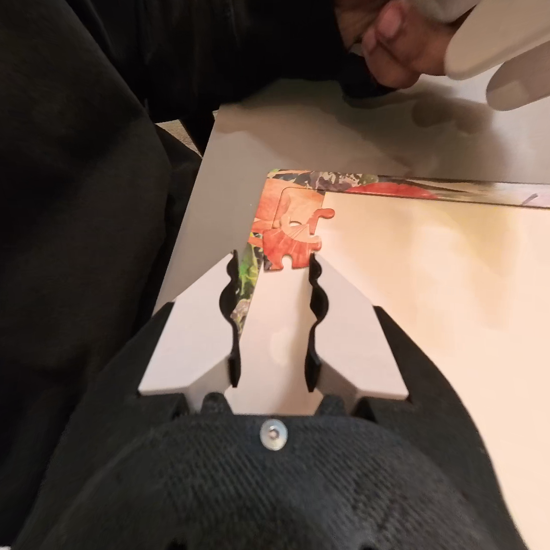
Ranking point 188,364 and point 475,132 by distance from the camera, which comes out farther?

As for point 188,364 and point 475,132, the farther away is point 475,132.

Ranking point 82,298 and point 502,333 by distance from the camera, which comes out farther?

As for point 82,298 and point 502,333, the farther away is point 82,298.

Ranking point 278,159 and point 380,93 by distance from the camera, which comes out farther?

As for point 278,159 and point 380,93, the farther away is point 278,159.

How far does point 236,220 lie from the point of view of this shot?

From the lens, point 236,220 is about 185 mm away.

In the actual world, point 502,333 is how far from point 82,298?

A straight line from point 502,333 to point 82,298 would be 247 mm long.

